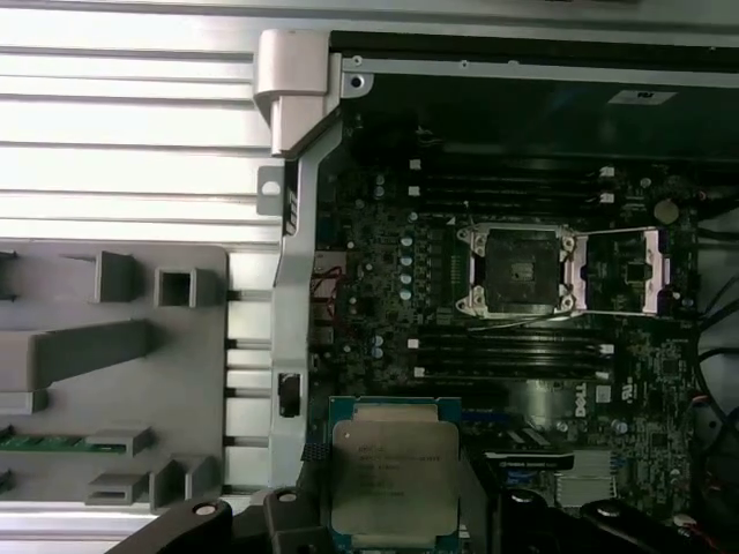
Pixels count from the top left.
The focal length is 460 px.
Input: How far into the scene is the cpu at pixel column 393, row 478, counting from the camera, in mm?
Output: about 152 mm
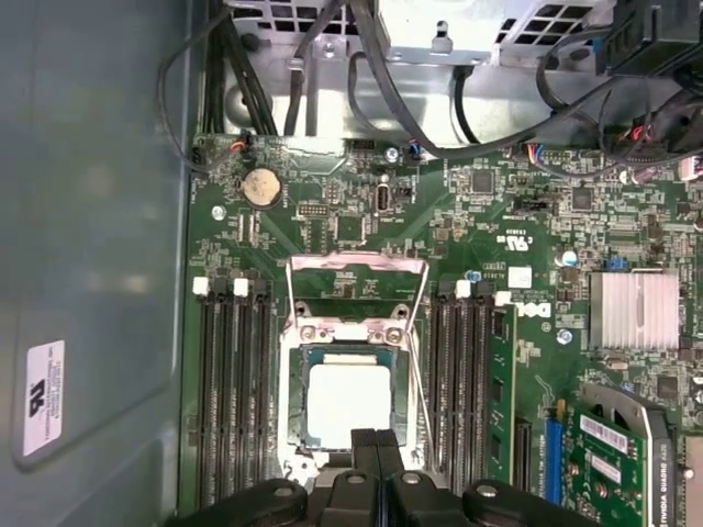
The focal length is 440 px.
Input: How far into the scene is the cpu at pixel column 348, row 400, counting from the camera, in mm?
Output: about 230 mm
